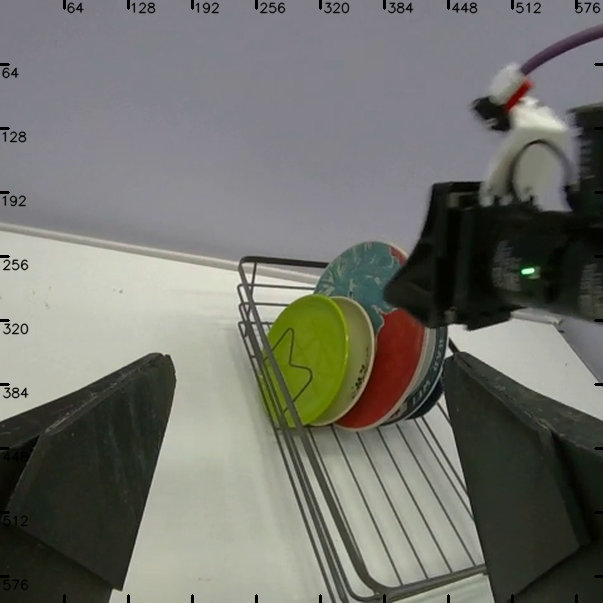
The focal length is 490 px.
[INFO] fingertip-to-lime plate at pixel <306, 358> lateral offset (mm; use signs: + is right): -18
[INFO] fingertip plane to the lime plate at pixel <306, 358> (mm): 219
